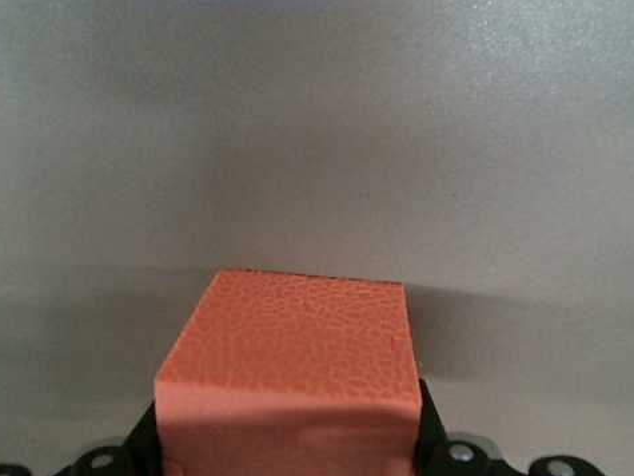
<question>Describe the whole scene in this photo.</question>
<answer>An orange-red block sits at the bottom of the view, with black gripper parts on either side of it. Behind it is a plain, greyish surface with soft shadows and a brighter, shinier patch at the upper right.</answer>
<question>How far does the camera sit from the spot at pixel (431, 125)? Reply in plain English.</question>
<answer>Around 14.3 cm.</answer>
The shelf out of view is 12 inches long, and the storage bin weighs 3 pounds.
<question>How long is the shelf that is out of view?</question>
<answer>The shelf is 12 inches long.</answer>
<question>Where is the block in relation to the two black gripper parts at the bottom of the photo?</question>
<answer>Between them</answer>
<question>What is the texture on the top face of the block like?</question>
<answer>It has a bumpy, pebbled texture that looks a bit like leather.</answer>
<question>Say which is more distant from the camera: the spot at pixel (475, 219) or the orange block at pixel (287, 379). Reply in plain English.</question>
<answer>My answer is the spot at pixel (475, 219).</answer>
